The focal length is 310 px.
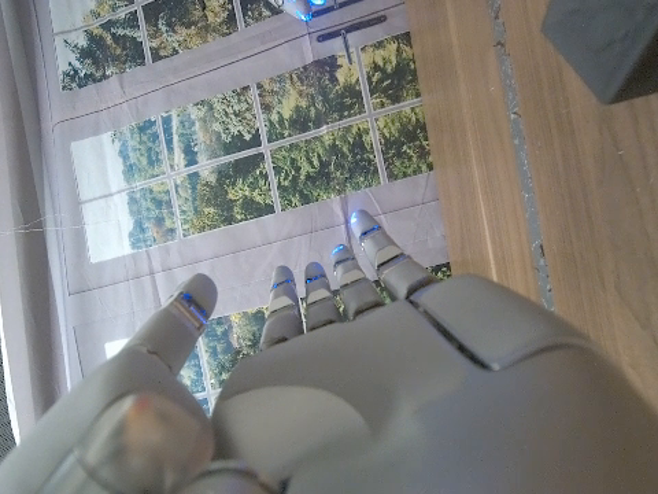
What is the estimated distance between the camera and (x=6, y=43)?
61.2 centimetres

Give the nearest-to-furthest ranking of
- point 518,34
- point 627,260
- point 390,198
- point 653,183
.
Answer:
point 653,183
point 627,260
point 518,34
point 390,198

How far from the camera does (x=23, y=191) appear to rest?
590mm

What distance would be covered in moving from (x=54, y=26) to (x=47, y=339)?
596mm

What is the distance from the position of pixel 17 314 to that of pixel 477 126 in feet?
2.745

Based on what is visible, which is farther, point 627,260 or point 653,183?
point 627,260

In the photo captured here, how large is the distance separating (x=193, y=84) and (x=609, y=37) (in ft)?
2.082

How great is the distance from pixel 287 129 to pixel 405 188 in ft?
0.780

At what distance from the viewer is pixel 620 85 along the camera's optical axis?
12.2 cm

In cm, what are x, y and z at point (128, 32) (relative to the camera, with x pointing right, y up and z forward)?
(-40.9, 40.0, 60.9)

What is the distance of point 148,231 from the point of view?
582 millimetres

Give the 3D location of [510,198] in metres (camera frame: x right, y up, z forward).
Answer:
(0.179, 0.044, 0.317)

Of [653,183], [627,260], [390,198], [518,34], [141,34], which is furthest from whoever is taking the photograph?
[141,34]

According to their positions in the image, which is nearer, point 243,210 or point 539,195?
point 539,195

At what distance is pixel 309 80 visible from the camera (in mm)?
572

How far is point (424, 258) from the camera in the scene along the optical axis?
21.67 inches

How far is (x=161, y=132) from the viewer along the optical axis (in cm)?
59.1

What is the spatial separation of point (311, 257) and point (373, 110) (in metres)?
0.266

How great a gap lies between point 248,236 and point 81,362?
0.409 metres

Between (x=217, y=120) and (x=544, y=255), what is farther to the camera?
(x=217, y=120)

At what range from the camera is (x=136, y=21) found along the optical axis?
609 millimetres

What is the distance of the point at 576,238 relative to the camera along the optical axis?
0.237m

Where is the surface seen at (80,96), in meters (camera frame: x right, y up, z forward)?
(-0.513, 0.284, 0.609)
